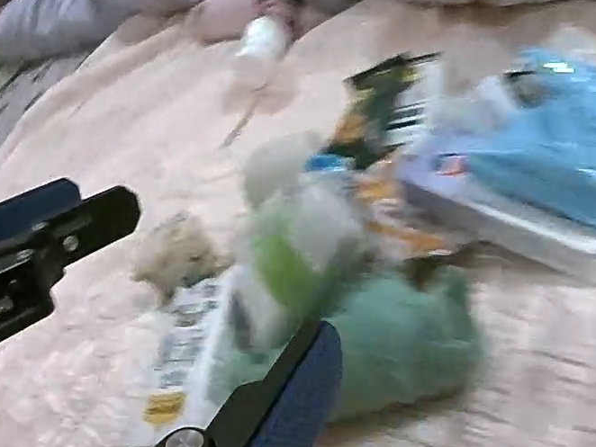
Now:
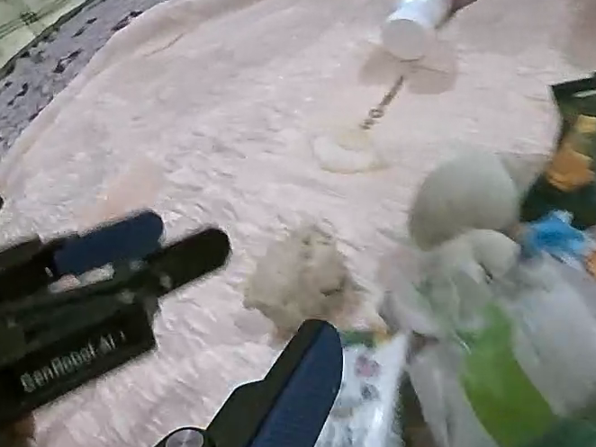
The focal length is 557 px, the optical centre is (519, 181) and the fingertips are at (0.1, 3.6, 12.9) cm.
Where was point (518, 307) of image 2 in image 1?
[290, 212]
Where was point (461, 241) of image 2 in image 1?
[275, 195]
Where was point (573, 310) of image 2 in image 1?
[318, 200]
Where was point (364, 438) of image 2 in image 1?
[205, 335]
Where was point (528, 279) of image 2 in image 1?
[295, 190]
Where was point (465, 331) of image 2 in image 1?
[260, 240]
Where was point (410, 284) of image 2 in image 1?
[245, 236]
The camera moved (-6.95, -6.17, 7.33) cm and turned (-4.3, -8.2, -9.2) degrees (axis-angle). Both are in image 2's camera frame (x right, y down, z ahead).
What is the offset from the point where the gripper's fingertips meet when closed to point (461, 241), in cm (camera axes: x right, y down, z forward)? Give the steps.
Match in image 1: (275, 195)
Lens distortion: large, but it has little effect on this depth
Without the rotation = (275, 195) rotated by (4.3, 8.2, 9.2) degrees = (368, 122)
Shift in y = 122 - 241 = -119 px
Pixels from centre = 122 - 181 = -59 px
Depth = (focal length * move down - pixels from centre * move ahead) / shift = (557 * (-6.17) - (-59) * 7.33) / (-119) = (-3436.69 - (-432.47)) / (-119) = -3004.22 / (-119) = 25.2 cm
Right of the camera = (x - centre x) * depth / focal length = (461 - 519) * 25.2 / 557 = -2.6 cm
Down from the camera = (y - centre y) * depth / focal length = (241 - 181) * 25.2 / 557 = 2.7 cm
Offset = (right, down, depth) - fingertips = (-2.6, 2.7, 25.2) - (0.1, 3.6, 12.9) = (-2.7, -0.9, 12.3) cm
Would the fingertips close on that exact spot? no
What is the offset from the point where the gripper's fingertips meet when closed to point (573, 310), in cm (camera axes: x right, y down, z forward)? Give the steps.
Match in image 1: (318, 200)
Lens distortion: small
Without the rotation = (318, 200) rotated by (4.3, 8.2, 9.2) degrees = (406, 133)
Shift in y = 133 - 310 = -177 px
Pixels from centre = 133 - 181 = -48 px
Depth = (focal length * move down - pixels from centre * move ahead) / shift = (557 * (-6.17) - (-48) * 7.33) / (-177) = (-3436.69 - (-351.84)) / (-177) = -3084.85 / (-177) = 17.4 cm
Right of the camera = (x - centre x) * depth / focal length = (573 - 519) * 17.4 / 557 = 1.7 cm
Down from the camera = (y - centre y) * depth / focal length = (310 - 181) * 17.4 / 557 = 4.0 cm
Offset = (right, down, depth) - fingertips = (1.7, 4.0, 17.4) - (0.1, 3.6, 12.9) = (1.6, 0.4, 4.5) cm
Would the fingertips close on that exact spot? no
